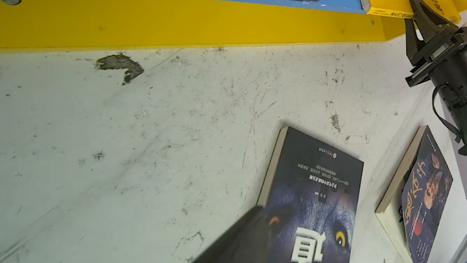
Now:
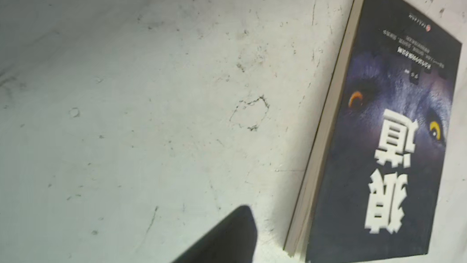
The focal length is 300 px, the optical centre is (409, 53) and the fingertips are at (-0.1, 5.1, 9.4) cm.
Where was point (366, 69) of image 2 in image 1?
[283, 198]
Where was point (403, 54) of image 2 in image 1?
[314, 180]
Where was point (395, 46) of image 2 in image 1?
[307, 175]
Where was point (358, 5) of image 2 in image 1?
[278, 147]
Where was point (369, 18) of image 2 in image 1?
[287, 157]
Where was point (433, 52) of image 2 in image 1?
[338, 174]
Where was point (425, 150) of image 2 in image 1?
[331, 258]
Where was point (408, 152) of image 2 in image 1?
[316, 261]
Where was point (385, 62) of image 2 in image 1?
[299, 189]
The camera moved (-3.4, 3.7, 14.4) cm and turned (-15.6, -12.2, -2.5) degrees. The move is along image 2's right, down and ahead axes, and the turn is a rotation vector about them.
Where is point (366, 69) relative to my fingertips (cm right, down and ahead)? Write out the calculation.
Same point in image 1: (283, 198)
Lens distortion: small, but non-square pixels can throw off triangulation
Depth ≈ 25.7 cm
Right of the camera = (x - centre x) * depth / focal length = (366 - 409) * 25.7 / 300 = -3.7 cm
Down from the camera = (y - centre y) * depth / focal length = (69 - 53) * 25.7 / 300 = 1.4 cm
Offset = (right, down, depth) - fingertips = (-3.7, 1.4, 25.7) - (-0.1, 5.1, 9.4) = (-3.6, -3.7, 16.3) cm
Between the fingers? no
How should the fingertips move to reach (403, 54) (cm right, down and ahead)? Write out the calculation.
Same point in image 1: (314, 180)
Lens distortion: small, but non-square pixels can throw off triangulation
Depth ≈ 28.8 cm
Right of the camera = (x - centre x) * depth / focal length = (403 - 409) * 28.8 / 300 = -0.6 cm
Down from the camera = (y - centre y) * depth / focal length = (54 - 53) * 28.8 / 300 = 0.1 cm
Offset = (right, down, depth) - fingertips = (-0.6, 0.1, 28.8) - (-0.1, 5.1, 9.4) = (-0.5, -5.0, 19.4) cm
Between the fingers? no
